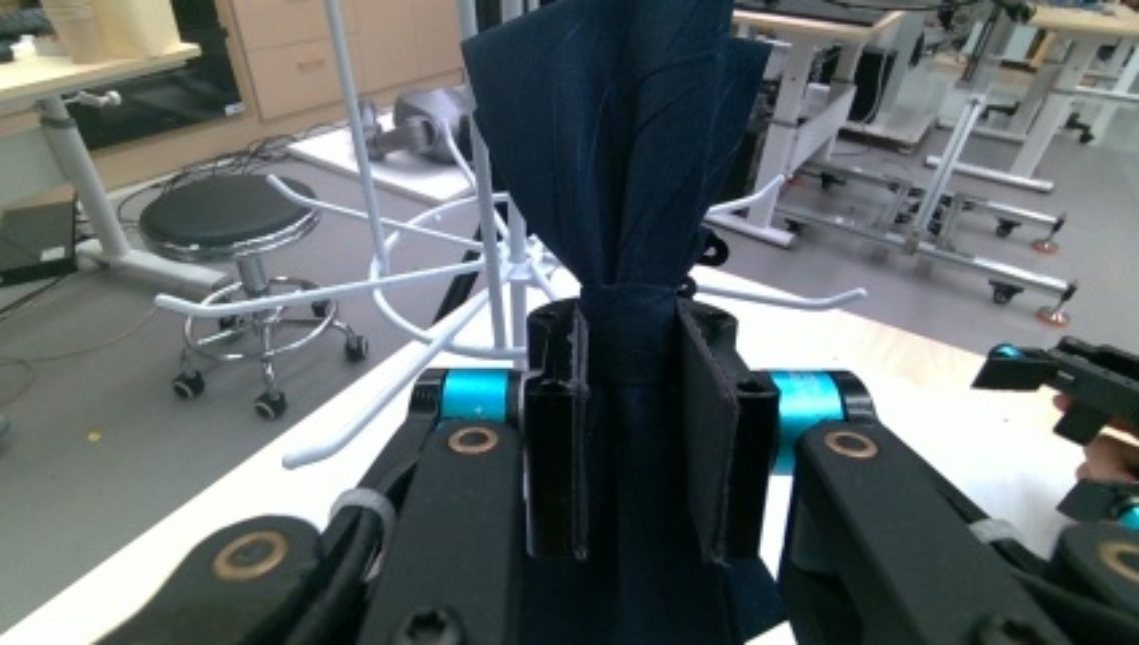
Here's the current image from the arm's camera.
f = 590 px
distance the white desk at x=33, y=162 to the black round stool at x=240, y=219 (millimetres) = 790
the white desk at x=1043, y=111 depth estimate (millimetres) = 2539
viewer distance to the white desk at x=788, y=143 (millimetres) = 1869
